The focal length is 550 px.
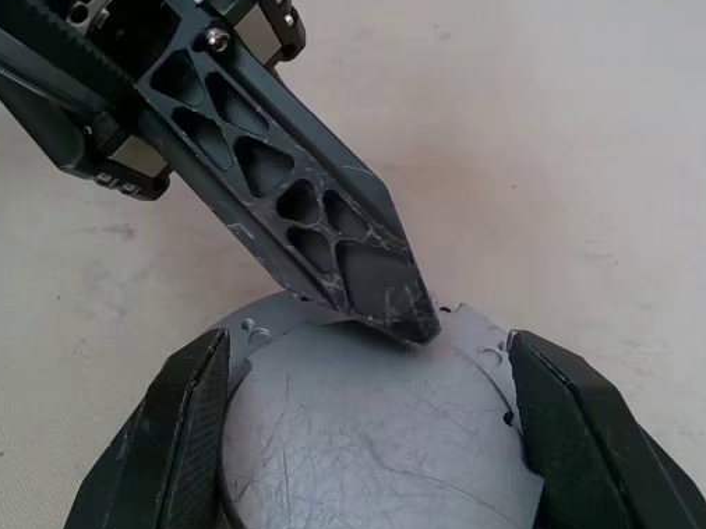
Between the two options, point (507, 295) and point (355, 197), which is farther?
point (507, 295)

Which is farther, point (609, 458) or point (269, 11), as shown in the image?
point (269, 11)

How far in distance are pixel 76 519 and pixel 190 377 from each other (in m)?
0.03

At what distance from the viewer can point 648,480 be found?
0.07m

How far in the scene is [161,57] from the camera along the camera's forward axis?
102 millimetres

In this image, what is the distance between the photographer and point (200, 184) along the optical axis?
10.6 cm

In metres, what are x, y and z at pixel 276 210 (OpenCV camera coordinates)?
(-0.014, -0.010, 0.102)

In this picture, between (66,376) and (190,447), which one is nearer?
(190,447)

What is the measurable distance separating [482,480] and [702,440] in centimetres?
7.2

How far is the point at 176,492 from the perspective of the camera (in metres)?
0.07

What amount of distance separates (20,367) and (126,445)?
10.0 centimetres

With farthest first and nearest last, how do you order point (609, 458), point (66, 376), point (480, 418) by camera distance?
point (66, 376)
point (480, 418)
point (609, 458)

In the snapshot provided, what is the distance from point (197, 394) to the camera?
80 millimetres

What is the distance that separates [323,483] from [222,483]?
0.053 feet

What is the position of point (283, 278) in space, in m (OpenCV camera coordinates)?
(-0.014, 0.003, 0.109)

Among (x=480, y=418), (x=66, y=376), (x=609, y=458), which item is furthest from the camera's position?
(x=66, y=376)

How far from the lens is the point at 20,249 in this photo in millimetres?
181

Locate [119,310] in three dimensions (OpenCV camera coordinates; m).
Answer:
(-0.070, 0.014, 0.160)

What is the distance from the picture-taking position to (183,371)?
8.4 centimetres

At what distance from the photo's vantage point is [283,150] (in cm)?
9.9

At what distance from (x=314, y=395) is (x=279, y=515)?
0.87 inches

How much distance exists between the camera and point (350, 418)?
97 mm

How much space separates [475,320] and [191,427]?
6.1 cm
